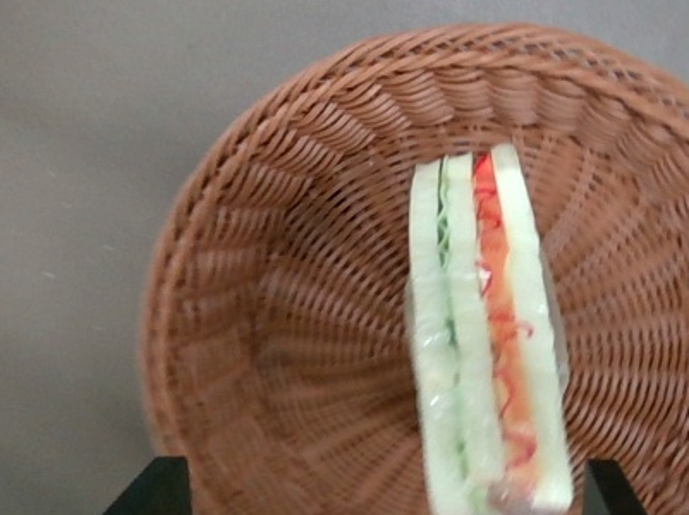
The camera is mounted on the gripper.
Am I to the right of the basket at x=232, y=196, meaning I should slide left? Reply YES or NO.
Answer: YES
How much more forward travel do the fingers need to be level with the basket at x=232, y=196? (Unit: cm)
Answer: 12.9 cm
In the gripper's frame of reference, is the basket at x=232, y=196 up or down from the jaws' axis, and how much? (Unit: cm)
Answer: up by 5.7 cm
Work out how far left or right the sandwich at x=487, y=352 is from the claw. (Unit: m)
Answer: right by 0.029 m
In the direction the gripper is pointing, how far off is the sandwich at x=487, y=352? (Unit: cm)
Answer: 7.2 cm
